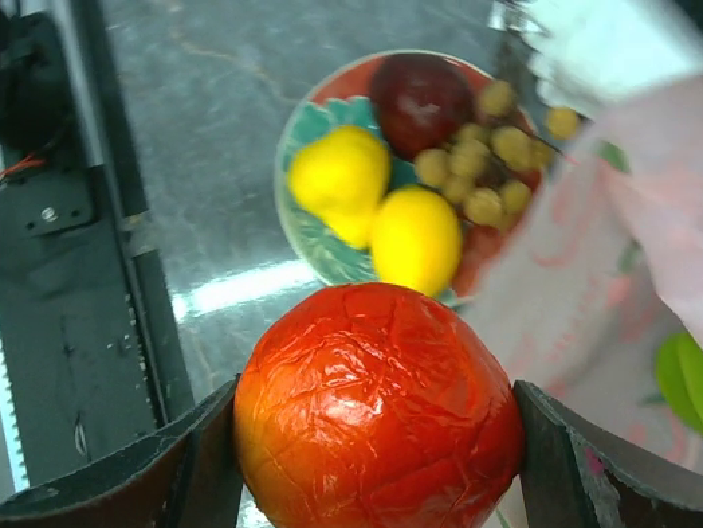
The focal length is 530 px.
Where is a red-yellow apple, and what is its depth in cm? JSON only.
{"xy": [377, 423], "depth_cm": 10.9}
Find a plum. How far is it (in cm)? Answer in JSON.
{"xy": [420, 97], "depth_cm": 37.4}
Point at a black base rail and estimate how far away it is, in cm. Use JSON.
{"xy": [58, 269], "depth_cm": 44.9}
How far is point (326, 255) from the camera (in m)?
0.424
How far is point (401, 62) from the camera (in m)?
0.383
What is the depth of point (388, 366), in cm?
11.4
